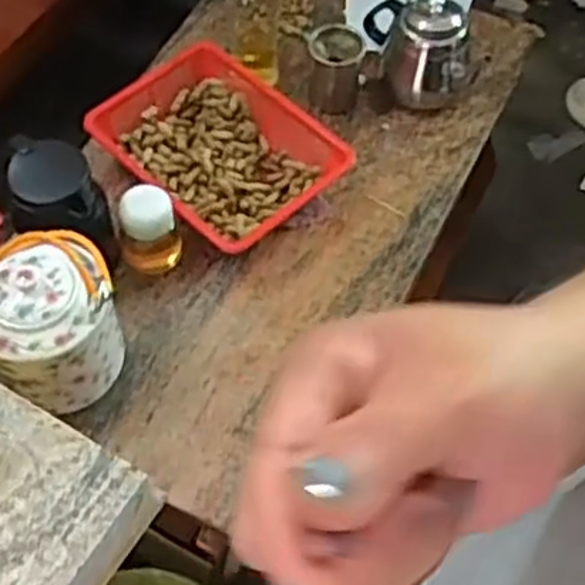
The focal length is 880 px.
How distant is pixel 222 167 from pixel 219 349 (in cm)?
25.9

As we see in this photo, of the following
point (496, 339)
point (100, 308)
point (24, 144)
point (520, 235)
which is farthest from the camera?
point (520, 235)

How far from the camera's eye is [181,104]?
4.114 feet

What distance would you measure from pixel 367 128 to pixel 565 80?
3.023 feet

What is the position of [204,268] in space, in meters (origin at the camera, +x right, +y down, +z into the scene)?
(-0.114, -0.031, 1.131)

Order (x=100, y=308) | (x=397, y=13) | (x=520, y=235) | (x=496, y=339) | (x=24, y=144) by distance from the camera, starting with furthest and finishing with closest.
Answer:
(x=520, y=235)
(x=397, y=13)
(x=24, y=144)
(x=100, y=308)
(x=496, y=339)

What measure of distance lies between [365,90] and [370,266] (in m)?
0.316

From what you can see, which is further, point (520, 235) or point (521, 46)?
point (520, 235)

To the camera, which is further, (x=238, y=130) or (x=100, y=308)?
(x=238, y=130)

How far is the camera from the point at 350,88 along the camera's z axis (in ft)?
4.274

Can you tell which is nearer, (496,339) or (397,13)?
(496,339)

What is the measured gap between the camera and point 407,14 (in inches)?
48.57

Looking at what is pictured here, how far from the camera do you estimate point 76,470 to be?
0.684 m

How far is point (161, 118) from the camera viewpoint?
122.1 centimetres

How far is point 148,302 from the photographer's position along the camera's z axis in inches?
43.20

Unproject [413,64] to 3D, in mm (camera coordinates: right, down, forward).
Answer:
(163, -307, 1216)

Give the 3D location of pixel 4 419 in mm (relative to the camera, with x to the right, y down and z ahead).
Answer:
(-235, 103, 703)

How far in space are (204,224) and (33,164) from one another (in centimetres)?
21.8

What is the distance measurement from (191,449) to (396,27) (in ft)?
2.243

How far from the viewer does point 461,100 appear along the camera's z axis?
1277 millimetres

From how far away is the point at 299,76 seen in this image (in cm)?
132.5

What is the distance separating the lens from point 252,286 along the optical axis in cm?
111.5

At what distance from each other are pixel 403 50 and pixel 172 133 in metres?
0.336
